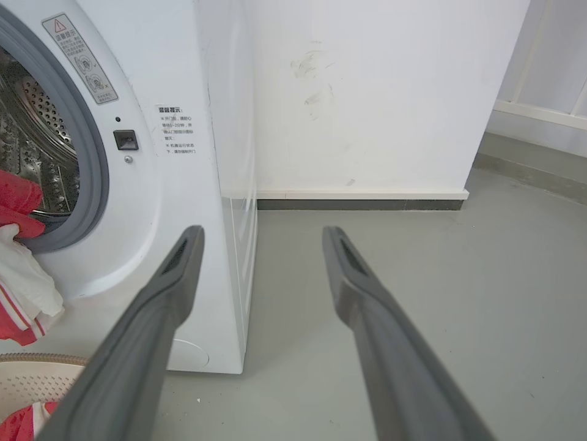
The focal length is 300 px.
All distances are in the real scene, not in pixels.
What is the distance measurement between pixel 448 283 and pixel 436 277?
30 millimetres

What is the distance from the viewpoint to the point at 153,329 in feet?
0.22

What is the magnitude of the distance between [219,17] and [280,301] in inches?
23.26

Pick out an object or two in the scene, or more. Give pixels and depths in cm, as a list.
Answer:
- white wall [358,92]: 83.4 cm

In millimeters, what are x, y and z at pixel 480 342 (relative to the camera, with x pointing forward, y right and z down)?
(668, 388, 255)

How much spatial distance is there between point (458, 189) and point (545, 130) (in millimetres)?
660

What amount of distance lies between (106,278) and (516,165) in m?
1.41

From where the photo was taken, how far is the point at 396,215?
1.03 metres

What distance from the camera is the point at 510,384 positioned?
1.961 ft

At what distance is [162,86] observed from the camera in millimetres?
255

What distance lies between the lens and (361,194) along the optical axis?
100.0cm

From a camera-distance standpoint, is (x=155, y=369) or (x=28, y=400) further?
(x=28, y=400)

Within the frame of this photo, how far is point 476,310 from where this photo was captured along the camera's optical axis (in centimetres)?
73.6

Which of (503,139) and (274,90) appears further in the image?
(503,139)

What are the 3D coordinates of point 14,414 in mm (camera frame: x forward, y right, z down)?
(434, -464, 327)

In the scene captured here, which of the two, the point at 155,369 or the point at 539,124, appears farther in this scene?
the point at 539,124

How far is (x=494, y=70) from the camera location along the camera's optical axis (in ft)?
2.68

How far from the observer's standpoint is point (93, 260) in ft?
1.32
